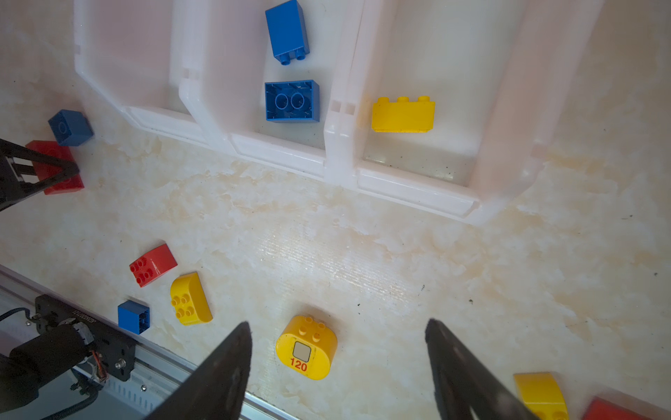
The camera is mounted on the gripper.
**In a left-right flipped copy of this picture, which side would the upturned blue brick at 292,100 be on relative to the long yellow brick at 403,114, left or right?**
right

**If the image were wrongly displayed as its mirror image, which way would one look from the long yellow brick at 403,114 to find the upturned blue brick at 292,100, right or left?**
right

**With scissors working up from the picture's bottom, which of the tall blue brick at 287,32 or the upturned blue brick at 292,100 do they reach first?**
the upturned blue brick

